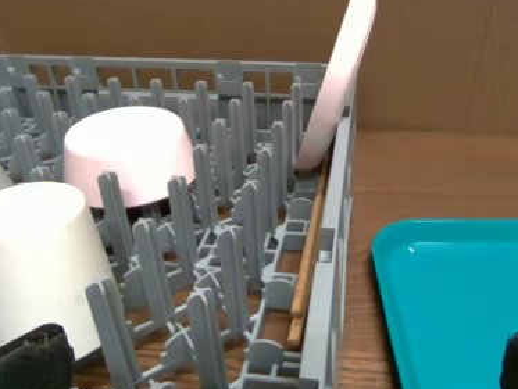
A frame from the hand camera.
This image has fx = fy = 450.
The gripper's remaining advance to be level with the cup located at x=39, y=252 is 11.3 centimeters.
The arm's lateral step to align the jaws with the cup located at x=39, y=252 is 12.2 centimeters to the left.
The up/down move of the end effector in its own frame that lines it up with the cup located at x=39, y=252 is 5.2 centimeters down.
